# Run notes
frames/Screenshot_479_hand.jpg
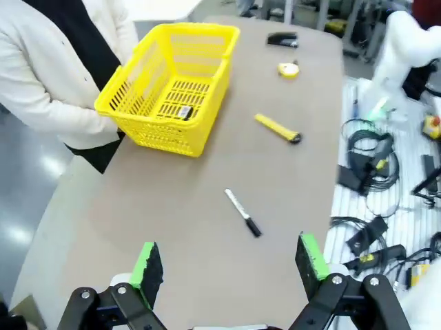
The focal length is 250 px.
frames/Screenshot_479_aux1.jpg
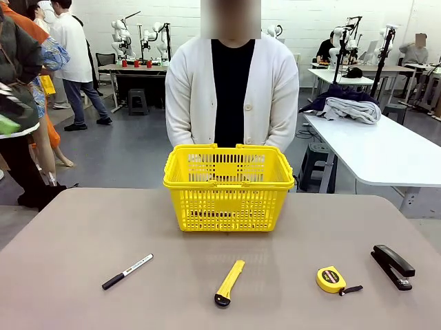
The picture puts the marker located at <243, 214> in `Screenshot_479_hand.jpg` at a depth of 55.8 cm.
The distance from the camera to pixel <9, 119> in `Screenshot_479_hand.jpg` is 215.6 cm.
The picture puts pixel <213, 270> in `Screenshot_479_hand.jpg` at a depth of 50.7 cm.
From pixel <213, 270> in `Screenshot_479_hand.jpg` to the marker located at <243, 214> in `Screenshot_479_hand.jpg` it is 14.3 cm.
